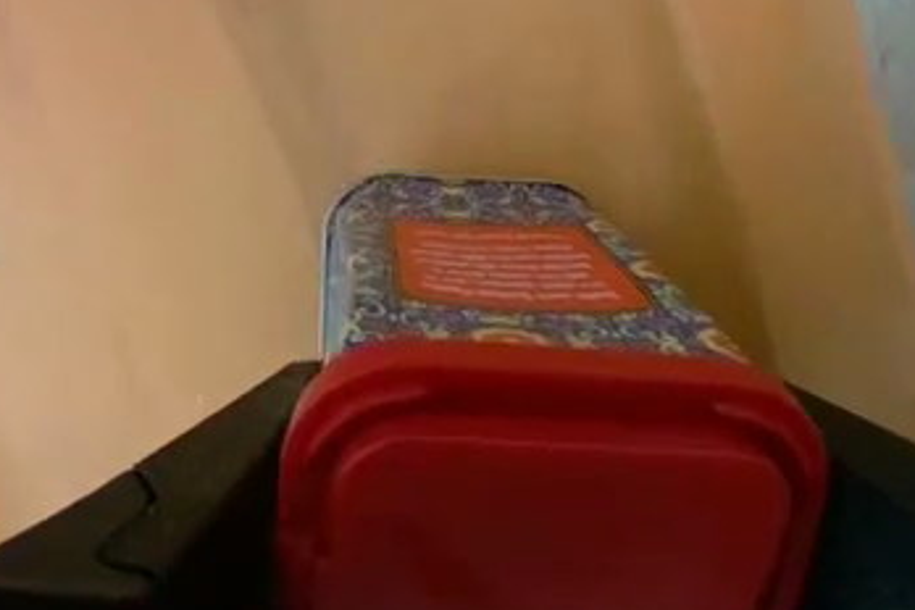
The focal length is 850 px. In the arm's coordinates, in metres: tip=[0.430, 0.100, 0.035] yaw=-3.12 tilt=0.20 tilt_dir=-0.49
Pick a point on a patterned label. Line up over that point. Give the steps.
Patterned label: pixel (511, 266)
Spot straight below the gripper: (512, 392)
Gap right in the image ≈ 0.000 m
Gap up in the image ≈ 0.018 m
Image right, in the arm's axes = (cos(yaw), sin(yaw)) = (cos(-3.12), sin(-3.12)) = (-1.000, -0.022)
Image up, in the arm's axes = (-sin(yaw), cos(yaw)) = (0.022, -1.000)
Move = gap right × image right + gap up × image up = 0.000 × (-1.000, -0.022) + 0.018 × (0.022, -1.000) = (0.000, -0.018) m
New position = tip + move = (0.430, 0.100) + (0.000, -0.018) = (0.430, 0.082) m
Distance to move = √(0.000² + (-0.018)²) = 0.018 m
Lined up to begin with (within 0.02 m)? 0.018 < 0.02, so yes
